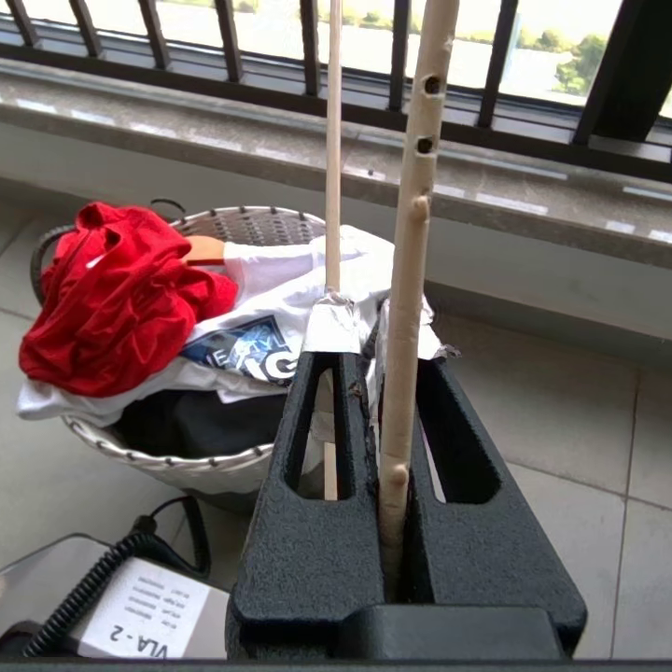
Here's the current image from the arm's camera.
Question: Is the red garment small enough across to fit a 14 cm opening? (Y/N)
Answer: N

